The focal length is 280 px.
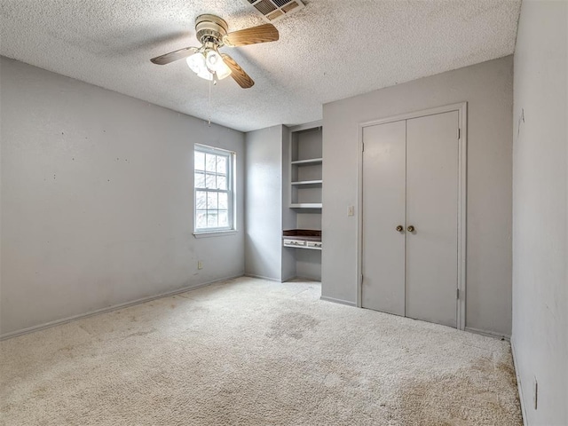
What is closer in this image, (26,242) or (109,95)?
(26,242)

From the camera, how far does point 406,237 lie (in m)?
2.90

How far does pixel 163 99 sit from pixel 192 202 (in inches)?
54.0

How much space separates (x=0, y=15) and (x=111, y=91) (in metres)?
1.18

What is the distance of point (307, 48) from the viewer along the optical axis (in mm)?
2291

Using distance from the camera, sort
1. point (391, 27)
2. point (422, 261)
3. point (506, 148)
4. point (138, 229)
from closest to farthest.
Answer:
point (391, 27) → point (506, 148) → point (422, 261) → point (138, 229)

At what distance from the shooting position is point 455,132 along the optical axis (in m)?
2.62

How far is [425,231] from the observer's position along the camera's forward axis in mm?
2791

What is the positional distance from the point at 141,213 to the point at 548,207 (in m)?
3.59

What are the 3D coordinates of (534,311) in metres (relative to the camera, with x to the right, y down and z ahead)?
(1.16, 0.46, 1.29)

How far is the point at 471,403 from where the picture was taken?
162 cm

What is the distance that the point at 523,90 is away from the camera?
174 cm

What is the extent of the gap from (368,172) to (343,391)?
2189 mm

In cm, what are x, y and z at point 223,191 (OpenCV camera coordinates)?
(-99, -36, 454)

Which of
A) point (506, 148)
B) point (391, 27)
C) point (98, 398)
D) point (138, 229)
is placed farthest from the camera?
point (138, 229)

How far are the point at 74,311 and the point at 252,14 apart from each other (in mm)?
3173

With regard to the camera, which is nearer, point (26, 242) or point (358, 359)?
point (358, 359)

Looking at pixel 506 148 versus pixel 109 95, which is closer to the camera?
pixel 506 148

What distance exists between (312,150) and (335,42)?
2.41m

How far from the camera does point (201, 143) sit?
13.4 feet

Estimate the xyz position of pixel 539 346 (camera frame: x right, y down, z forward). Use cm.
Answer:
(109, 57, 118)

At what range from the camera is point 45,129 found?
2.62m

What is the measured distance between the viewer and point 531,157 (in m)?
1.44
